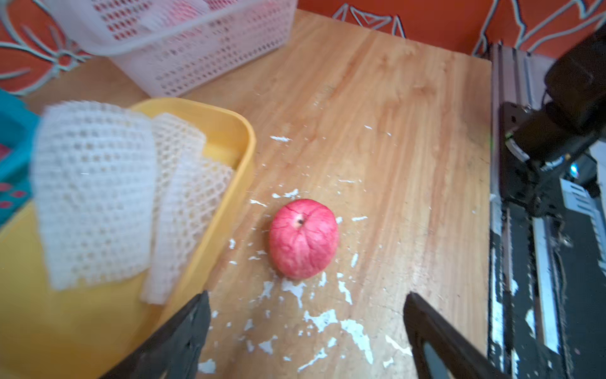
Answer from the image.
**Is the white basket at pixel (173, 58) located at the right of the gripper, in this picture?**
No

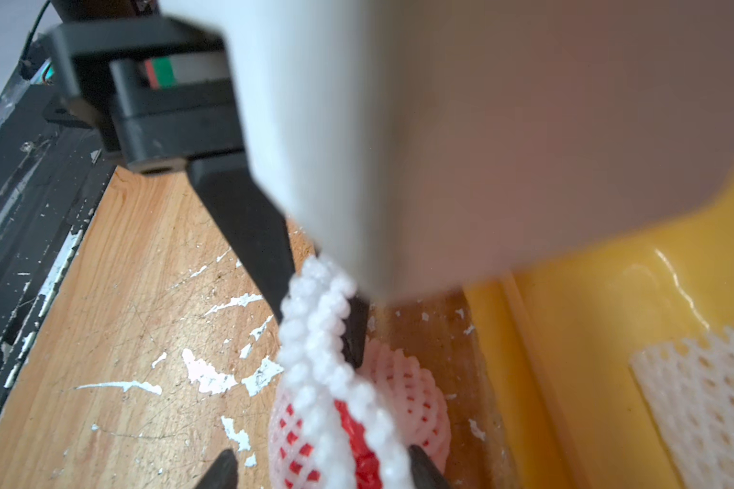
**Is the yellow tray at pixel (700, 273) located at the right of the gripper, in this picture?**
Yes

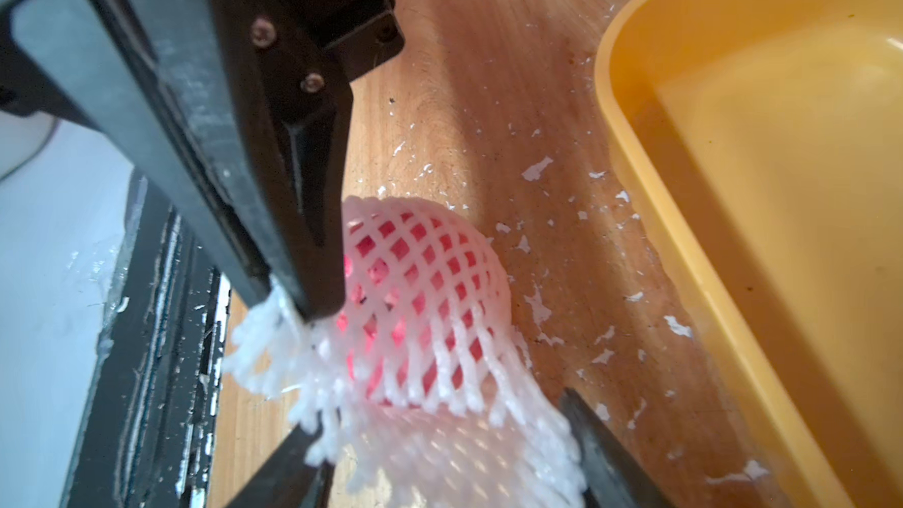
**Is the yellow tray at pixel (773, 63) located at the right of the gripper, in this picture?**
Yes

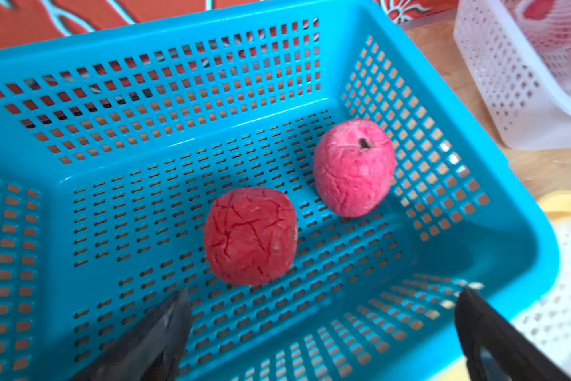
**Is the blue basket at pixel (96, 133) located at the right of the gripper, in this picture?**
No

